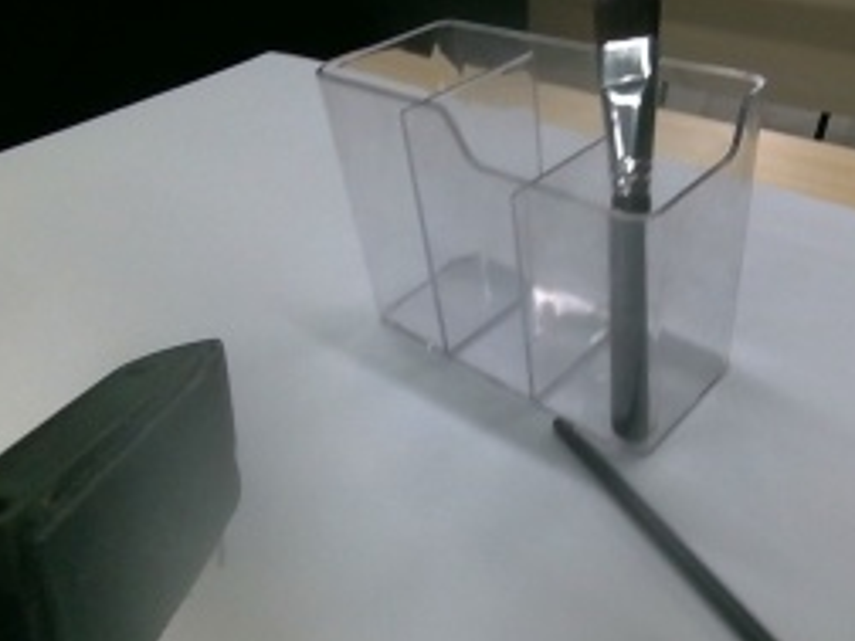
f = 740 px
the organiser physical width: 13 cm
